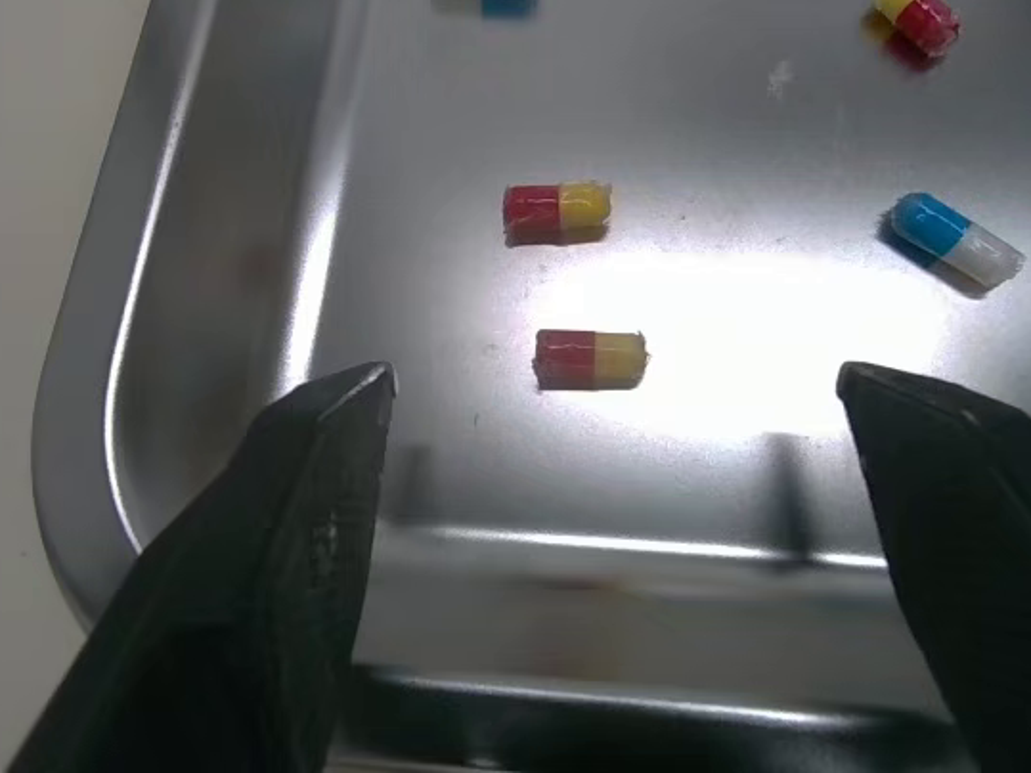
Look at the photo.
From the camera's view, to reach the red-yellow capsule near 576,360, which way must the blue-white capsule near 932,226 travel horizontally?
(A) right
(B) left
B
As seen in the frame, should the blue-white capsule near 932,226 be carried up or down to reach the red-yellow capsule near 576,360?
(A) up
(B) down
B
